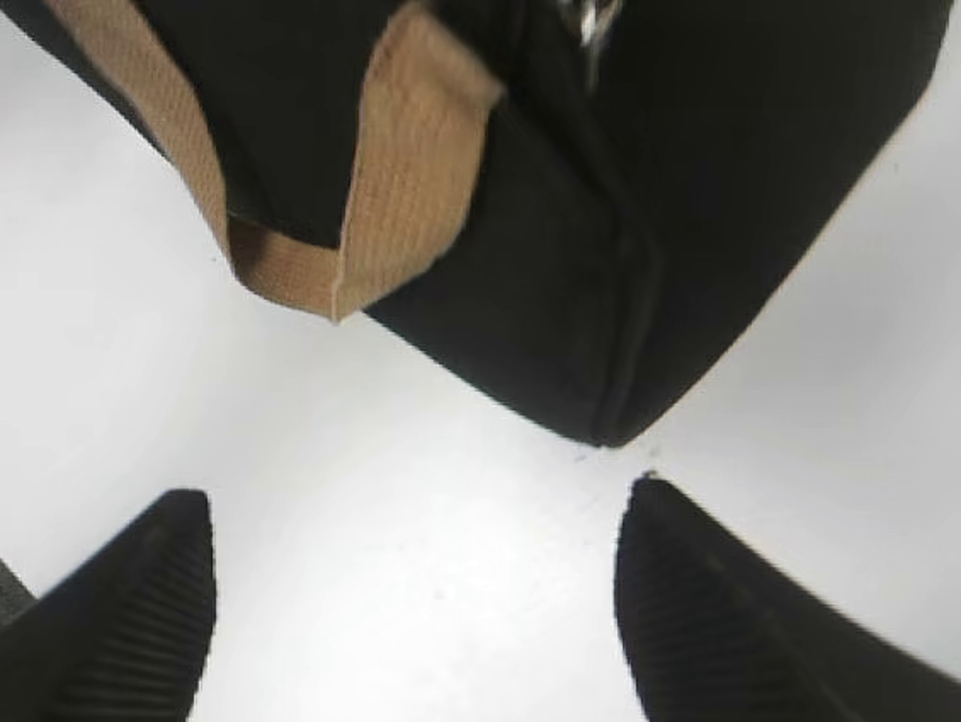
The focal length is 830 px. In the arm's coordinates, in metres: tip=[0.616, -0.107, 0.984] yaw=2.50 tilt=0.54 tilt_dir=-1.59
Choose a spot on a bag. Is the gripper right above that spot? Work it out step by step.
Bag: at (677, 222)
Where the gripper would land: (576, 452)
Gap right in the image: about 0.034 m
Gap up in the image: about 0.078 m
Image right, in the arm's axes = (cos(yaw), sin(yaw)) = (cos(2.50), sin(2.50)) = (-0.801, 0.598)
Image up, in the arm's axes = (-sin(yaw), cos(yaw)) = (-0.598, -0.801)
Move = gap right * image right + gap up * image up = 0.034 * (-0.801, 0.598) + 0.078 * (-0.598, -0.801) = (-0.074, -0.042) m
Goal = tip + move = (0.616, -0.107) + (-0.074, -0.042) = (0.542, -0.149) m
Length of the move = sqrt((-0.074)^2 + (-0.042)^2) = 0.085 m
Lined up (within 0.02 m)? 0.085 >= 0.02, so no
